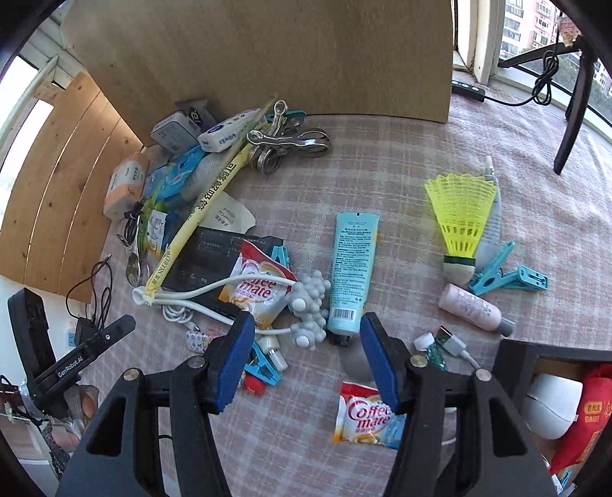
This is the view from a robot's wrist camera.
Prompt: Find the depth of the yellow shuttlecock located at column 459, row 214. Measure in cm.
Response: ~14.1 centimeters.

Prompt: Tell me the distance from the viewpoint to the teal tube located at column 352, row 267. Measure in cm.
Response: ~18.1 centimeters.

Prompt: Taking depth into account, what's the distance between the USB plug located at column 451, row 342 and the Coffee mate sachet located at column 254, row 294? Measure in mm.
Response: ~160 millimeters.

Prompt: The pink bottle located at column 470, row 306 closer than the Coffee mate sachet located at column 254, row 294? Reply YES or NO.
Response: YES.

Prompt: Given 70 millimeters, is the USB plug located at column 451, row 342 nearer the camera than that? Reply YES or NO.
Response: NO.

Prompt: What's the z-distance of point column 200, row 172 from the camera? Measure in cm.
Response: ~24.8 centimeters.

